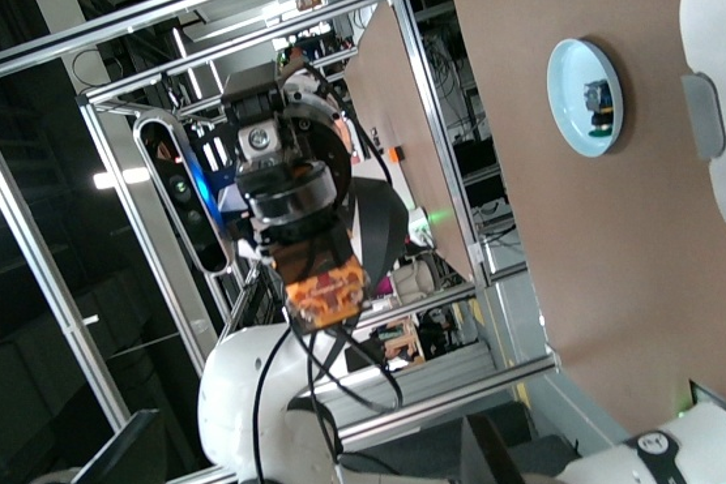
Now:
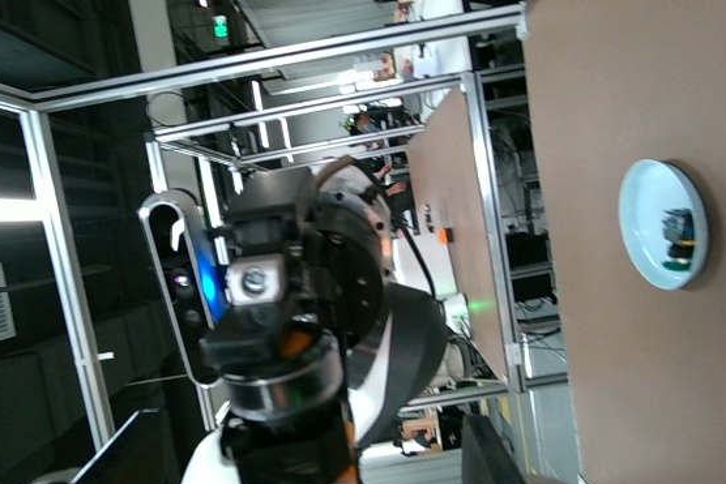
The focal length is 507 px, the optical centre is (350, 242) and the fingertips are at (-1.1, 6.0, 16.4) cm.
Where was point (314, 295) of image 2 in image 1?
[301, 154]
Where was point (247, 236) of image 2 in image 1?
[244, 111]
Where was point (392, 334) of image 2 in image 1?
[360, 217]
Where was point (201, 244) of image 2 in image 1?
[189, 154]
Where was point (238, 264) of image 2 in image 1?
[243, 129]
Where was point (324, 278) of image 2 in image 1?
[306, 144]
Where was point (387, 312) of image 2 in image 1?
[353, 198]
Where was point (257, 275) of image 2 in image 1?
[260, 135]
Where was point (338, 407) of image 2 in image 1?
[337, 217]
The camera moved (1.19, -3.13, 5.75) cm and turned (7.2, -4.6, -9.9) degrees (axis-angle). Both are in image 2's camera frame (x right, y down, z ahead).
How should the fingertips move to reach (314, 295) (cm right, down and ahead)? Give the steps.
Same point in image 1: (301, 154)
Lens distortion: small
With the camera's turn undone = (301, 154) rotated by (-7.2, 4.6, 9.9) degrees = (352, 215)
Disparity in y = 215 − 295 = -80 px
Pixels from centre = 215 − 242 = -27 px
Depth = (focal length × move down − pixels from centre × move ahead) / disparity = (507 × (-3.13) − (-27) × 5.75) / (-80) = (-1586.91 − (-155.25)) / (-80) = -1431.66 / (-80) = 17.9 cm
Right of the camera = (x − centre x) × depth / focal length = (314 − 350) × 17.9 / 507 = -1.3 cm
Down from the camera = (y − centre y) × depth / focal length = (295 − 242) × 17.9 / 507 = 1.9 cm
From the fingertips = (right, down, depth) − fingertips = (-1.3, 1.9, 17.9) − (-1.1, 6.0, 16.4) = (-0.2, -4.1, 1.5) cm
Between the fingers? no
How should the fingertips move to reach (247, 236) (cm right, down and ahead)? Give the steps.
Same point in image 1: (244, 111)
Lens distortion: small
With the camera's turn undone = (244, 111) rotated by (-7.2, 4.6, 9.9) degrees = (306, 166)
Disparity in y = 166 − 236 = -70 px
Pixels from centre = 166 − 242 = -76 px
Depth = (focal length × move down − pixels from centre × move ahead) / disparity = (507 × (-3.13) − (-76) × 5.75) / (-70) = (-1586.91 − (-437)) / (-70) = -1149.91 / (-70) = 16.4 cm
Right of the camera = (x − centre x) × depth / focal length = (247 − 350) × 16.4 / 507 = -3.3 cm
Down from the camera = (y − centre y) × depth / focal length = (236 − 242) × 16.4 / 507 = -0.2 cm
From the fingertips = (right, down, depth) − fingertips = (-3.3, -0.2, 16.4) − (-1.1, 6.0, 16.4) = (-2.2, -6.2, 0.0) cm
Between the fingers? no
